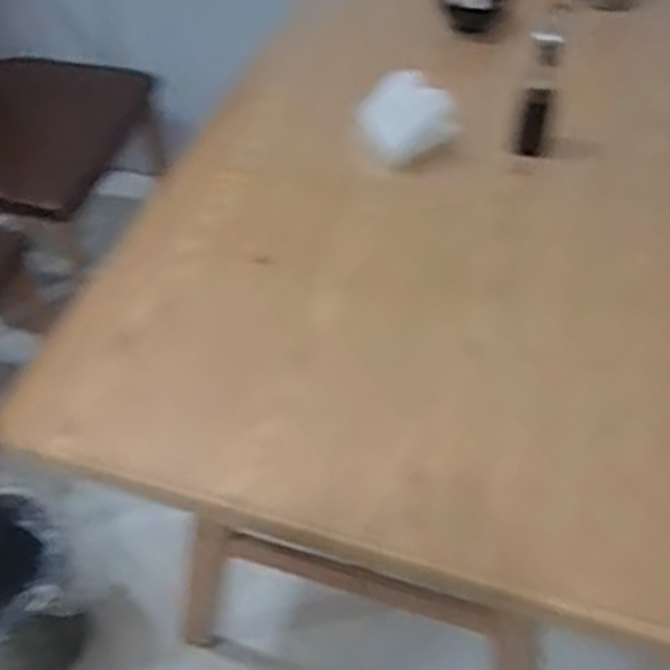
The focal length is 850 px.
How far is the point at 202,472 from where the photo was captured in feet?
2.611

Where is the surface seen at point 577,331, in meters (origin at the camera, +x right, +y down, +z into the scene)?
(0.258, -0.004, 0.894)

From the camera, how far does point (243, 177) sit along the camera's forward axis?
3.431 feet

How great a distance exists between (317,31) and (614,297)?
0.551m

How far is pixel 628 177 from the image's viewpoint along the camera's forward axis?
1070 mm

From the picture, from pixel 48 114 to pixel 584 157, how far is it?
3.441ft

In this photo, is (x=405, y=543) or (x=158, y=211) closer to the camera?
(x=405, y=543)

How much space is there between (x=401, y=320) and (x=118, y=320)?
0.986 ft

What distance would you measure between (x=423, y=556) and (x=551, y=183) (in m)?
0.539

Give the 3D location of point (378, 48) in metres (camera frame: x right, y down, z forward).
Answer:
(0.059, -0.384, 1.158)

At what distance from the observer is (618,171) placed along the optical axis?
3.532 feet

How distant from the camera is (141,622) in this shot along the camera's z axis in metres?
1.406

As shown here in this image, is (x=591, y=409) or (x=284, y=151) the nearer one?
(x=591, y=409)

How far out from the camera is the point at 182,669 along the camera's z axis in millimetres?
1379

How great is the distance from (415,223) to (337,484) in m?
0.356

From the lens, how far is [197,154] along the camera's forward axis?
110.1cm

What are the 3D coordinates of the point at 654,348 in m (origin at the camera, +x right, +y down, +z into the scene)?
(0.333, 0.014, 0.874)

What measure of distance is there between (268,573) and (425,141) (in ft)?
2.500

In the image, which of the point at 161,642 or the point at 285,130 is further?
the point at 161,642

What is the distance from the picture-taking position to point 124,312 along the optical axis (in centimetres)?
91.5

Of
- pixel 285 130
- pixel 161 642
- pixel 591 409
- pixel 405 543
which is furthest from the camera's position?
pixel 161 642

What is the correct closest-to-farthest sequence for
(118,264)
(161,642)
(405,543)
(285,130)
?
(405,543), (118,264), (285,130), (161,642)

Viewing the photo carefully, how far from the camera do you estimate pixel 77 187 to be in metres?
1.639
